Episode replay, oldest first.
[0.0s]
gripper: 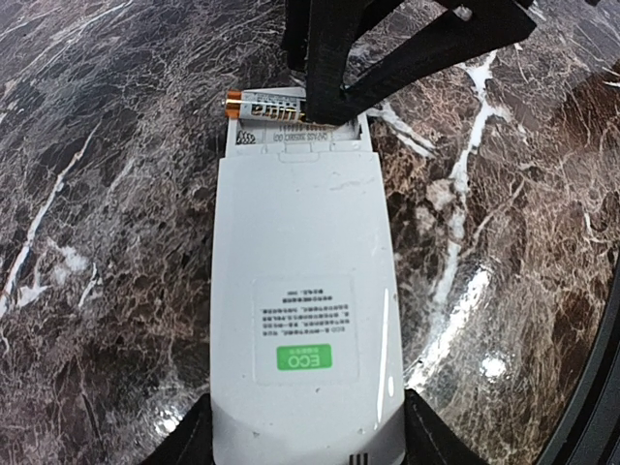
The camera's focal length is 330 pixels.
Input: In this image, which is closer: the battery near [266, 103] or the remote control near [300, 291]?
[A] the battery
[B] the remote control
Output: [B] the remote control
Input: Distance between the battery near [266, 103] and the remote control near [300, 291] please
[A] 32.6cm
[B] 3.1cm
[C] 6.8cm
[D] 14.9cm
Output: [C] 6.8cm
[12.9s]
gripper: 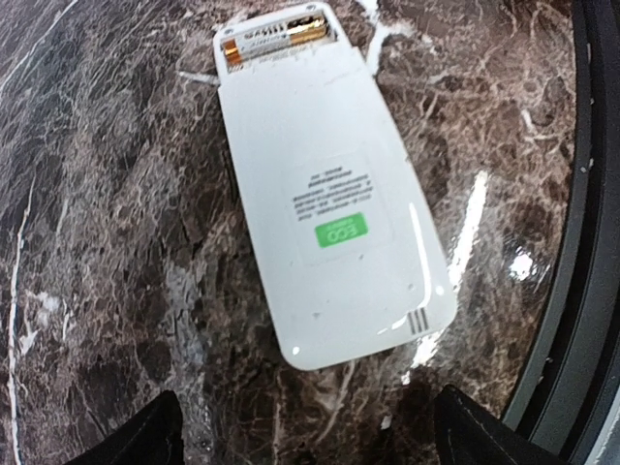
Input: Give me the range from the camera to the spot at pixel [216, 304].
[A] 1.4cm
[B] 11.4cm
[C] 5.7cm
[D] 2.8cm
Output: [B] 11.4cm
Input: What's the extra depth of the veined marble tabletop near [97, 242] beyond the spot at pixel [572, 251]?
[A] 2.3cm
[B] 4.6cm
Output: [A] 2.3cm
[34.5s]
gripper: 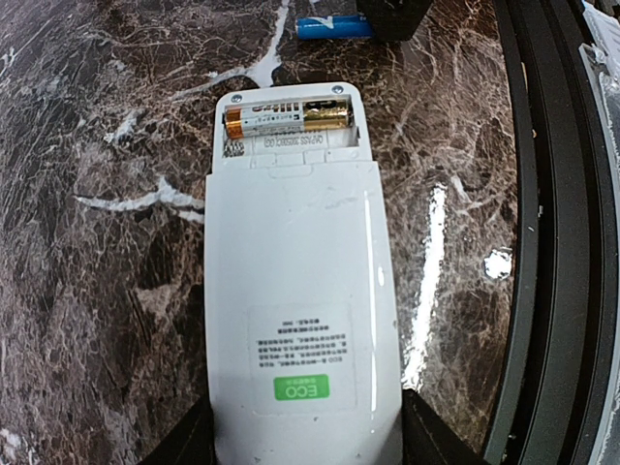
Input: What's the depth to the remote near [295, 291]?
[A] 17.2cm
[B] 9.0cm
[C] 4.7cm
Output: [B] 9.0cm
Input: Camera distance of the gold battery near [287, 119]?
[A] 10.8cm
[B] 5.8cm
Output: [A] 10.8cm
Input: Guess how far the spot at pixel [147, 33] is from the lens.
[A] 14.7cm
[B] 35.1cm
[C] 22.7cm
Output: [A] 14.7cm
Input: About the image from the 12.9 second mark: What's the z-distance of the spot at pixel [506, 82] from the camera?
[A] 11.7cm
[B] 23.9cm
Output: [A] 11.7cm
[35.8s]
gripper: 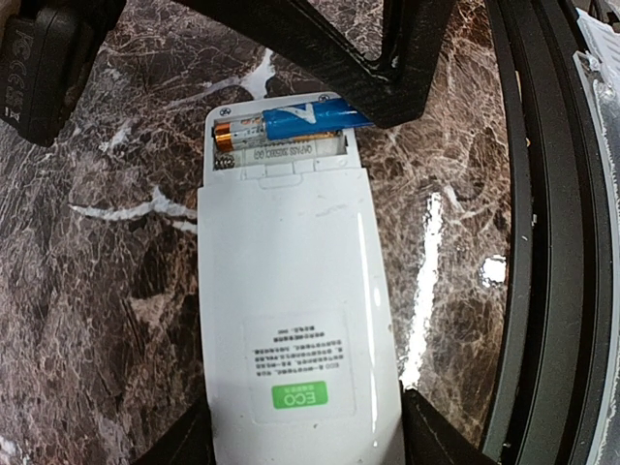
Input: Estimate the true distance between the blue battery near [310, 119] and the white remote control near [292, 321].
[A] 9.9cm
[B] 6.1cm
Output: [B] 6.1cm
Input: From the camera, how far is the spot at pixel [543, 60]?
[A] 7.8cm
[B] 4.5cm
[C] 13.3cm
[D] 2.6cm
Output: [C] 13.3cm
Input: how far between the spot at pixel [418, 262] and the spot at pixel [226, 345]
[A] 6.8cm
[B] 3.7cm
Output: [A] 6.8cm
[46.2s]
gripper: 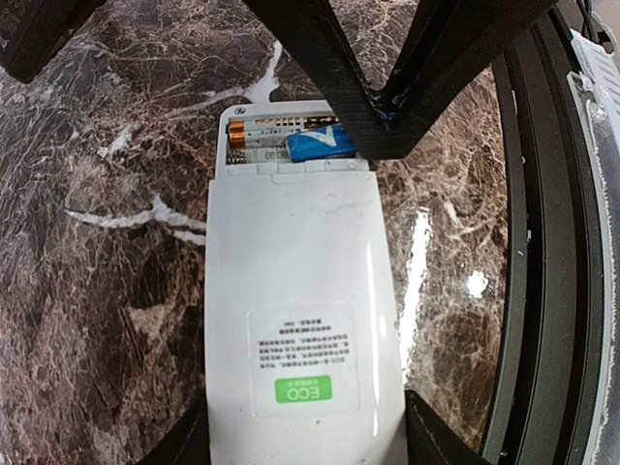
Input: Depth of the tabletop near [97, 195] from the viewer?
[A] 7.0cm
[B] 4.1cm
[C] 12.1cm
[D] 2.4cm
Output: [C] 12.1cm
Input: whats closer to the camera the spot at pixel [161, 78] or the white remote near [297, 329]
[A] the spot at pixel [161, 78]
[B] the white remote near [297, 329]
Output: [B] the white remote near [297, 329]
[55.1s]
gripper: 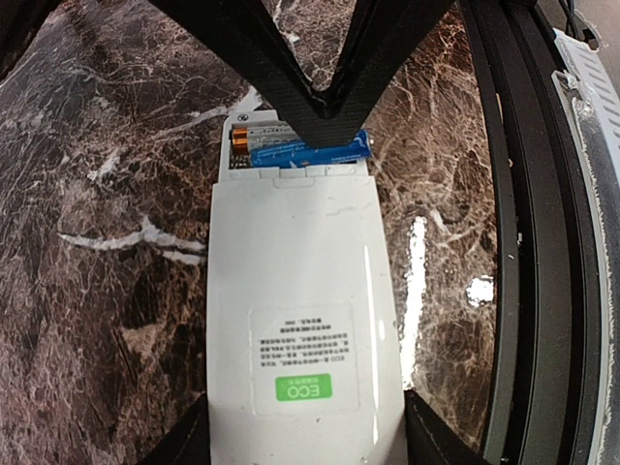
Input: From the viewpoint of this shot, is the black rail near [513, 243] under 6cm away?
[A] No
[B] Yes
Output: [A] No
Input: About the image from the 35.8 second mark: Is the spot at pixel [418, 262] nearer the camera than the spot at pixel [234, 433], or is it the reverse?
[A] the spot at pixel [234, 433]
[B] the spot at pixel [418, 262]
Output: [A] the spot at pixel [234, 433]
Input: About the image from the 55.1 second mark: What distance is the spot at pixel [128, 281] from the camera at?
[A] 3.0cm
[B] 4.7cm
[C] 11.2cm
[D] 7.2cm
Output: [C] 11.2cm
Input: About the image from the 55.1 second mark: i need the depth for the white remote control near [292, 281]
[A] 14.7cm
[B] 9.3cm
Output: [B] 9.3cm
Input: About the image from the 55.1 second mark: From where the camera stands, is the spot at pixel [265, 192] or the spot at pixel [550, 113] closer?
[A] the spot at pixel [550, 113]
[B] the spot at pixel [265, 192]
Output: [B] the spot at pixel [265, 192]
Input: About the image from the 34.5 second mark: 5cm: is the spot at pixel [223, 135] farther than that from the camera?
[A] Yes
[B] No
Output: [A] Yes
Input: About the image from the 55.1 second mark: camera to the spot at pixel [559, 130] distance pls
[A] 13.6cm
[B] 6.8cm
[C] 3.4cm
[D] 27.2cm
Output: [A] 13.6cm
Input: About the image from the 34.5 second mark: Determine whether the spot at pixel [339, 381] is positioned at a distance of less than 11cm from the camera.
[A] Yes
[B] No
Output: [A] Yes
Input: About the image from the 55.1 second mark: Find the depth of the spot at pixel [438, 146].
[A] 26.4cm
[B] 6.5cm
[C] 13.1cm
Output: [C] 13.1cm
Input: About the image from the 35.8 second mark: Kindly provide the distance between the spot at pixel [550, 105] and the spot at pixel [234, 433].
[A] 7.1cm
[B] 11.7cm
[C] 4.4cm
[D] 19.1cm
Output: [D] 19.1cm
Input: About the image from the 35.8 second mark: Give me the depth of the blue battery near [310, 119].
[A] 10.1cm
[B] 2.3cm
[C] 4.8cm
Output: [A] 10.1cm
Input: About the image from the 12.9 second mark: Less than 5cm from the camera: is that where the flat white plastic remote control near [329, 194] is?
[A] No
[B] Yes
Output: [A] No
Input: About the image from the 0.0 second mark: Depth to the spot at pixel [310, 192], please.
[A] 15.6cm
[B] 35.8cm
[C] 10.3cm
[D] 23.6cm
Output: [C] 10.3cm
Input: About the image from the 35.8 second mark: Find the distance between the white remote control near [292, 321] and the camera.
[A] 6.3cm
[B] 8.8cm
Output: [B] 8.8cm
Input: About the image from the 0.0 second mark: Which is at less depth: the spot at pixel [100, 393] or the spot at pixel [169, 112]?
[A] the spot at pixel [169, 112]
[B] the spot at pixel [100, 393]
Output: [B] the spot at pixel [100, 393]
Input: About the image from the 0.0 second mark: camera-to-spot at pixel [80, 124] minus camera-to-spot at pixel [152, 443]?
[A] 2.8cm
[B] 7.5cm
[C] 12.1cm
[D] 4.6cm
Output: [D] 4.6cm
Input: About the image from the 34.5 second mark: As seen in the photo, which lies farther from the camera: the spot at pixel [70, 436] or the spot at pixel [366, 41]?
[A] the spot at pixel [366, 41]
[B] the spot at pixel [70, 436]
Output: [A] the spot at pixel [366, 41]
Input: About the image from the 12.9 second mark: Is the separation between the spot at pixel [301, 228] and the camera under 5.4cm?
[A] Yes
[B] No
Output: [B] No
